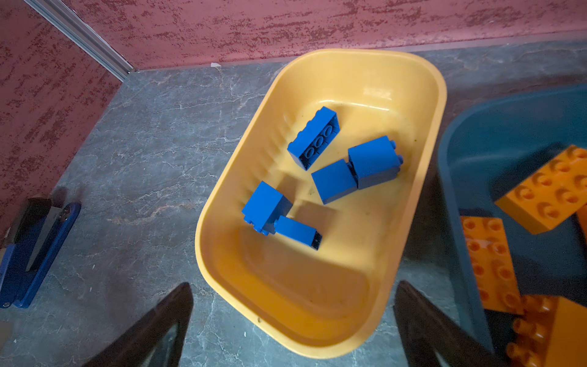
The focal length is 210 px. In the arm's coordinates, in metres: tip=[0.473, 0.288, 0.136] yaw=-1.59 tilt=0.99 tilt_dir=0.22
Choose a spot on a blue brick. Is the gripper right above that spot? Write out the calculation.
Blue brick: pixel (376, 162)
Where the gripper would land: (329, 294)
Error right in the picture ≈ 0.058 m
Error up in the picture ≈ 0.101 m
Picture right, in the arm's axes = (cos(yaw), sin(yaw)) = (cos(-1.59), sin(-1.59)) = (-0.019, -1.000)
Picture up, in the arm's axes = (-sin(yaw), cos(yaw)) = (1.000, -0.019)
Move = error right × picture right + error up × picture up = 0.058 × (-0.019, -1.000) + 0.101 × (1.000, -0.019) = (0.100, -0.060) m
New position = tip + move = (0.473, 0.288) + (0.100, -0.060) = (0.573, 0.228) m
Distance to move = √(0.100² + (-0.060)²) = 0.117 m
Lined up (within 0.02 m)? 0.117 ≥ 0.02, so no
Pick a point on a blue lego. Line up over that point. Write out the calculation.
Blue lego: pixel (321, 130)
Where the gripper would land: (329, 294)
Error right in the picture ≈ 0.010 m (as if seen from straight overhead; perspective puts the point's pixel left of the landing spot)
Error up in the picture ≈ 0.146 m
Picture right, in the arm's axes = (cos(yaw), sin(yaw)) = (cos(-1.59), sin(-1.59)) = (-0.019, -1.000)
Picture up, in the arm's axes = (-sin(yaw), cos(yaw)) = (1.000, -0.019)
Move = error right × picture right + error up × picture up = 0.010 × (-0.019, -1.000) + 0.146 × (1.000, -0.019) = (0.146, -0.013) m
New position = tip + move = (0.473, 0.288) + (0.146, -0.013) = (0.619, 0.275) m
Distance to move = √(0.146² + (-0.013)²) = 0.147 m
Lined up before the move (within 0.02 m)? 0.147 ≥ 0.02, so no
